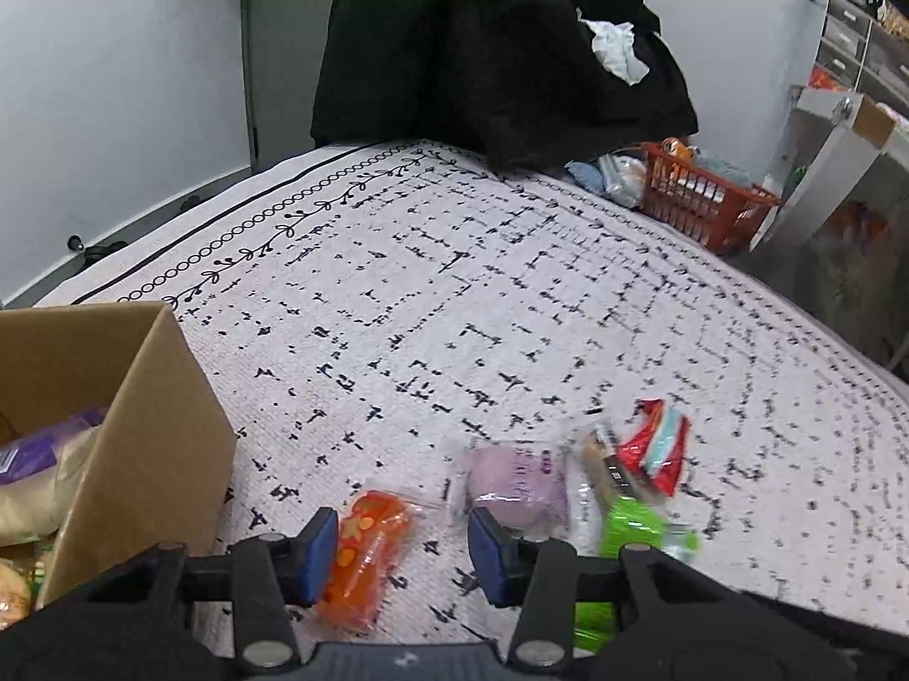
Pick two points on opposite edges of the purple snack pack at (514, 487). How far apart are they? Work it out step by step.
Real span: about 4.0 cm
Opposite edges: (467, 487), (565, 487)
Apparent span = 565 - 467 = 98 px
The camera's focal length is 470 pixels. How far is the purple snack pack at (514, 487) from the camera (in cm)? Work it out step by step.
Depth = focal length * real span / apparent span = 470 * 4.0 / 98 = 19.2 cm
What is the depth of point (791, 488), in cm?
19.1
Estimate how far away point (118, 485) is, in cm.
10.5
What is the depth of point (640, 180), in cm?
41.1
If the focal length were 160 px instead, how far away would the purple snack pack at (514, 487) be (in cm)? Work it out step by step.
Depth = focal length * real span / apparent span = 160 * 4.0 / 98 = 6.5 cm
